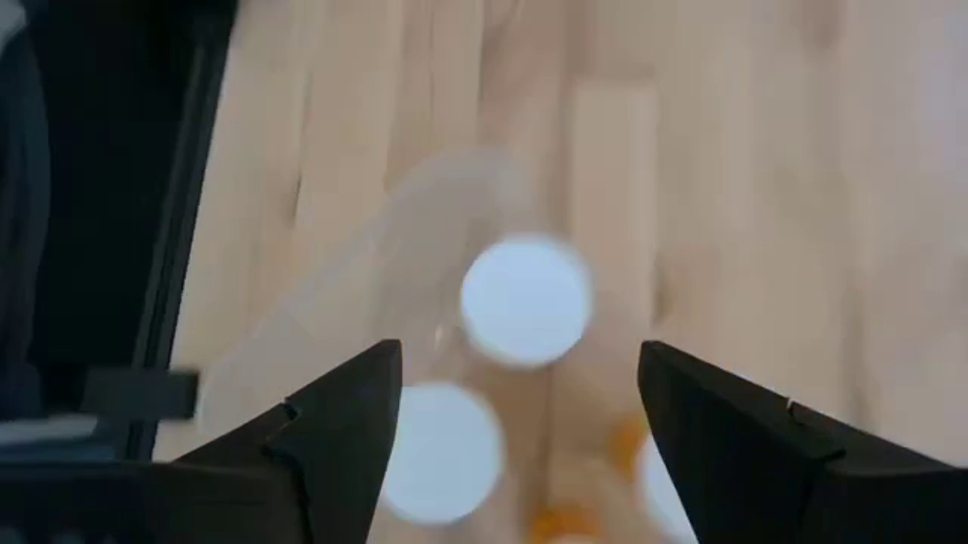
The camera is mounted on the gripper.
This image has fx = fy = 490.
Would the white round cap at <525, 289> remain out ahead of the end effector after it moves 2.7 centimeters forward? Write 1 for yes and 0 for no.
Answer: 1
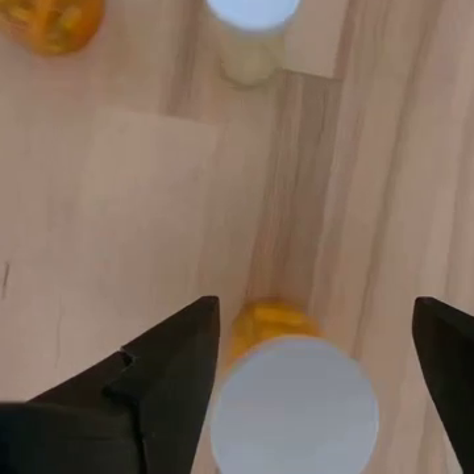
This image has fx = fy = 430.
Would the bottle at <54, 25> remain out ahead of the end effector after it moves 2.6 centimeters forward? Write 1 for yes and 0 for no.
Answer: 1
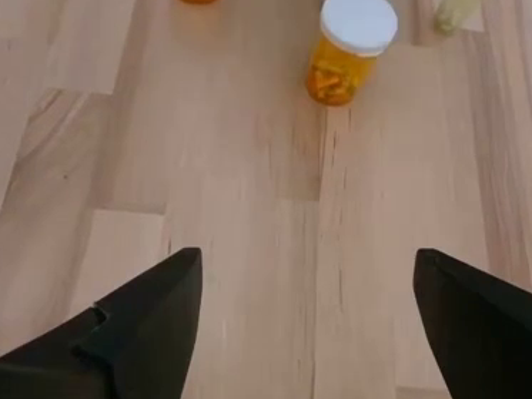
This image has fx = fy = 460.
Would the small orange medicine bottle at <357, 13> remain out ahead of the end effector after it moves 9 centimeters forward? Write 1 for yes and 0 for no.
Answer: 1
